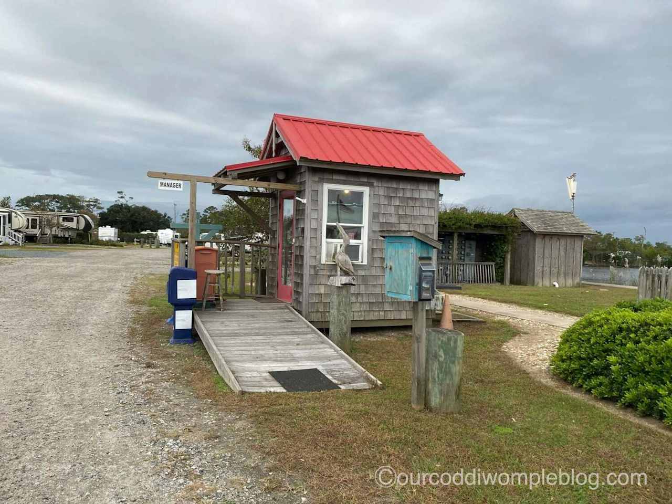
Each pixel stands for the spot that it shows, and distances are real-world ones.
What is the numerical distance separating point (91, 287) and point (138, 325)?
647 cm

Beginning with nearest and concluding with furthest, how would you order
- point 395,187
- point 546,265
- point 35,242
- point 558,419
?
point 558,419 → point 395,187 → point 546,265 → point 35,242

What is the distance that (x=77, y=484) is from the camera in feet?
10.8

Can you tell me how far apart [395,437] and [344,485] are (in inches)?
35.5

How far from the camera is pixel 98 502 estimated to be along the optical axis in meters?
3.09

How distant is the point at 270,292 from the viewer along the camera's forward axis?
10.9 metres

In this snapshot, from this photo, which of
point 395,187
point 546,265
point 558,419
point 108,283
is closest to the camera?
point 558,419

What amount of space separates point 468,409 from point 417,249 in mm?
1703

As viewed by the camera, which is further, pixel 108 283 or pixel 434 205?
pixel 108 283

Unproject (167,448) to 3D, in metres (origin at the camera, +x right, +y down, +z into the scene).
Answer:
(-1.35, 1.57, 3.92)

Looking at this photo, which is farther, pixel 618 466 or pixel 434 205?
pixel 434 205

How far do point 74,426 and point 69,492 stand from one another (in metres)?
1.33

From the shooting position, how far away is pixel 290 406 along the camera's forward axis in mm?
4898

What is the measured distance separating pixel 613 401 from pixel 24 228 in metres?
47.2

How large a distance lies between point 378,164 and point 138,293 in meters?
8.76

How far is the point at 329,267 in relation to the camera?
8.66m

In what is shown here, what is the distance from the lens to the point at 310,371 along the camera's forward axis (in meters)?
6.11

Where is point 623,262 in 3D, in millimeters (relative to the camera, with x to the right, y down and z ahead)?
(21078, 749, 35906)

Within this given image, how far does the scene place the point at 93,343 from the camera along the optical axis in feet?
25.8

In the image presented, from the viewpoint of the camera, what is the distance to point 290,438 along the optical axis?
4105mm

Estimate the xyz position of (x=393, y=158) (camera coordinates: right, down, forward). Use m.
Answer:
(1.09, -1.77, 9.27)

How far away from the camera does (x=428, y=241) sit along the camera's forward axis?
4898mm

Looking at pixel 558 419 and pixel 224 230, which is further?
pixel 224 230
